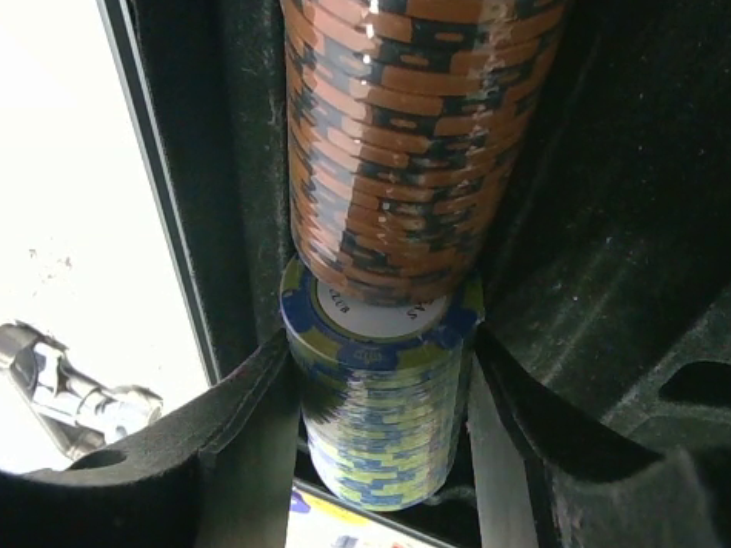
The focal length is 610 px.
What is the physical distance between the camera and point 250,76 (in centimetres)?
9.9

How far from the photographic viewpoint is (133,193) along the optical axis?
21.1 cm

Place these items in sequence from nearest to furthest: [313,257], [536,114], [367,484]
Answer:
[536,114] < [313,257] < [367,484]

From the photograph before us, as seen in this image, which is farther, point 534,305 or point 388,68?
point 534,305

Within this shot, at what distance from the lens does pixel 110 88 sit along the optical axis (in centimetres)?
17.4

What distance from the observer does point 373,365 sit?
110 mm

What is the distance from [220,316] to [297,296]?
1.33 inches

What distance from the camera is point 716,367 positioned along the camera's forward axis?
0.475 feet

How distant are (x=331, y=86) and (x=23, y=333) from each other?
346mm

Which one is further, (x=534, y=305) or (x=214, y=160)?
(x=534, y=305)

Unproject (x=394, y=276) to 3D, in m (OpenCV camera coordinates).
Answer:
(0.005, 0.000, 0.107)

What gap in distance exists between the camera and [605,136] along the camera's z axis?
0.353 ft

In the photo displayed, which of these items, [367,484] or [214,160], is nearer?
[214,160]

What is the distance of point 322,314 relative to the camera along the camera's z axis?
11.8 cm

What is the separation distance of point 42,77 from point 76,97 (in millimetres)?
11

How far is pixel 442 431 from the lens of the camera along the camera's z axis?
0.135 meters

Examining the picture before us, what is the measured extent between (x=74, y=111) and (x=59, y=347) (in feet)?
0.749

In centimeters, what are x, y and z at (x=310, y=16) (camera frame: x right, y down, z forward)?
(-0.7, -3.2, 7.5)

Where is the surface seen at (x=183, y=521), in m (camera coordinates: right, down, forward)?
(-0.018, 0.025, 0.062)

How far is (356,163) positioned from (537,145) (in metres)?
0.032

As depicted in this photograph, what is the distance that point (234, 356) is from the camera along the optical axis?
0.165 meters

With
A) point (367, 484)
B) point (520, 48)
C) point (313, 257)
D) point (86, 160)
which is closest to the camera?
point (520, 48)

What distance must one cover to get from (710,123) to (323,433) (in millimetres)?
99
